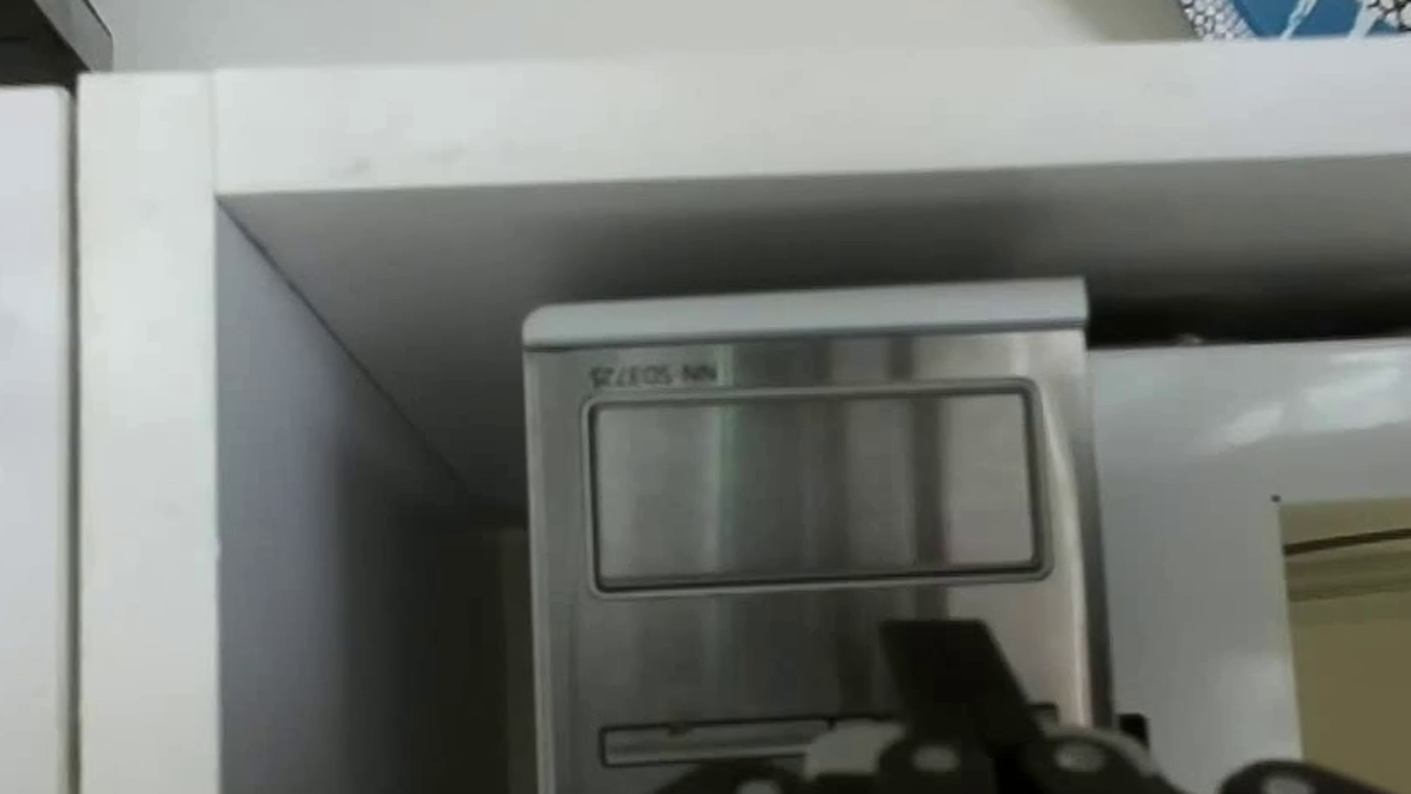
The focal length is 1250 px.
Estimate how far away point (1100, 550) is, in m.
0.189
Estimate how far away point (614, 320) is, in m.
0.188
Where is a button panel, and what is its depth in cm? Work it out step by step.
Location: (715, 645)
Edges: (531, 579), (1098, 548)
Apparent size = sqrt((1098 - 531)**2 + (579 - 548)**2) = 568 px
True size ~ 8.5 cm
Distance from the camera = focal length * true size / apparent size = 1250 * 8.5 / 568 = 18.7 cm
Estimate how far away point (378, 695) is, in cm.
27.7
